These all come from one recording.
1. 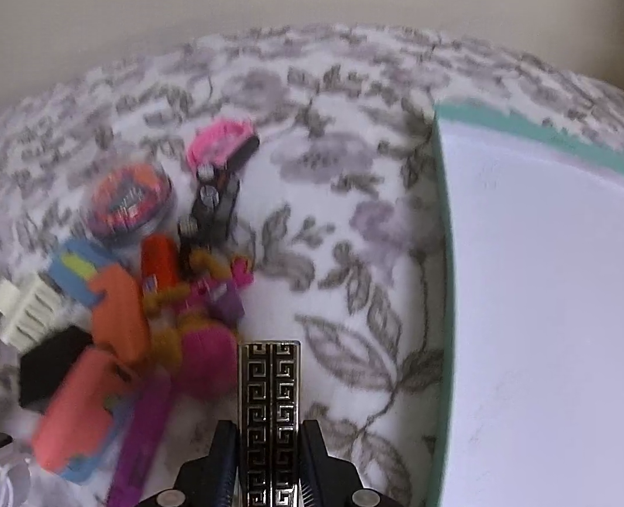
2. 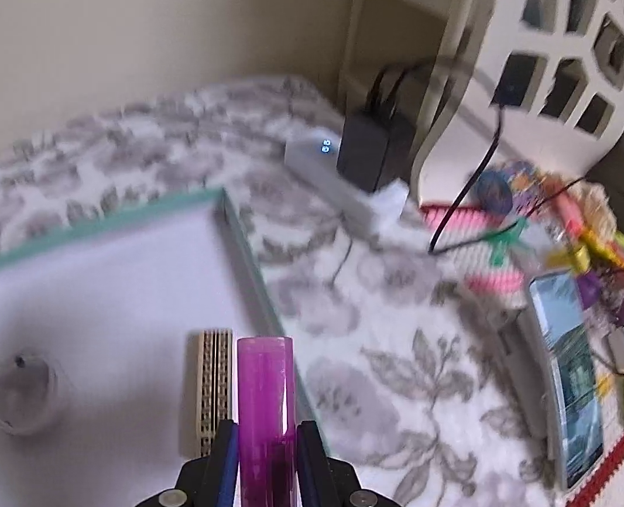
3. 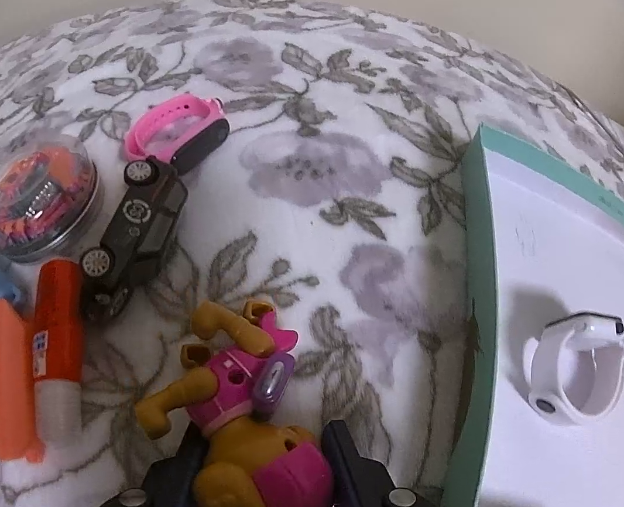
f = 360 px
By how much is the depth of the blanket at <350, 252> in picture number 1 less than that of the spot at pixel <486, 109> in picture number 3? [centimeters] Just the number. 3.5
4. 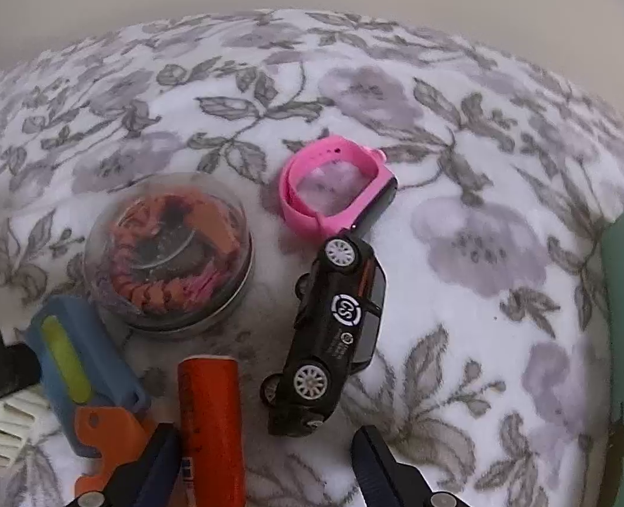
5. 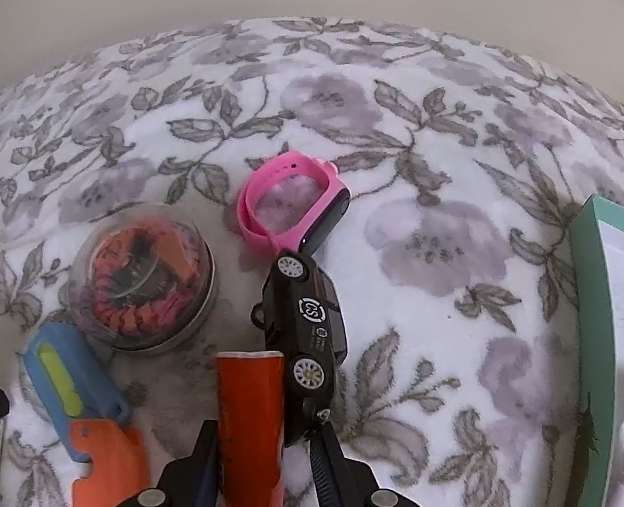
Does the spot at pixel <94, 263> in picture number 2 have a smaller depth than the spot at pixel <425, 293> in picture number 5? No
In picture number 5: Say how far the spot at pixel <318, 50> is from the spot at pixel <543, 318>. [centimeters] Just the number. 27.6
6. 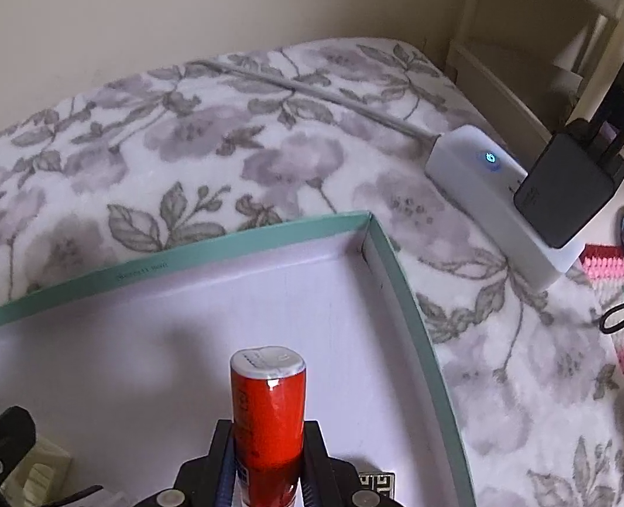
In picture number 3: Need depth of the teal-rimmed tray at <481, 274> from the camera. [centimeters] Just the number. 13.8
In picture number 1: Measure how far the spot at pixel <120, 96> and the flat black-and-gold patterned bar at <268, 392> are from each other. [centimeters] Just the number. 43.3
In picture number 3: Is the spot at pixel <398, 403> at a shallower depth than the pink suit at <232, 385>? No
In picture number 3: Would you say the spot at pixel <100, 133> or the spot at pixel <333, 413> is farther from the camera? spot at pixel <100, 133>
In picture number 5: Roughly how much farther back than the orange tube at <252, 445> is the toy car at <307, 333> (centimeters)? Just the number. 2.5
